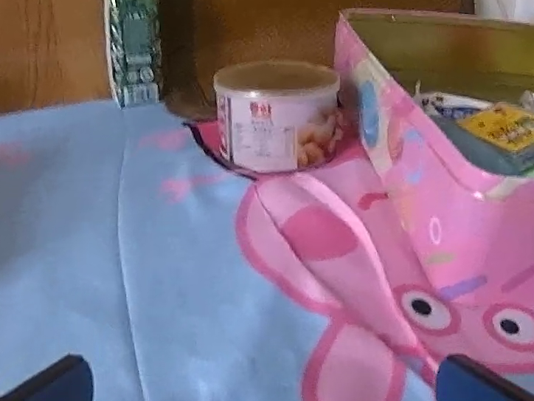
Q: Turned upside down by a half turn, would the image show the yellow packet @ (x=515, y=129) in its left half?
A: Yes.
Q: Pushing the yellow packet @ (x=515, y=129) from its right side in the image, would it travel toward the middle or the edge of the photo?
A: The middle.
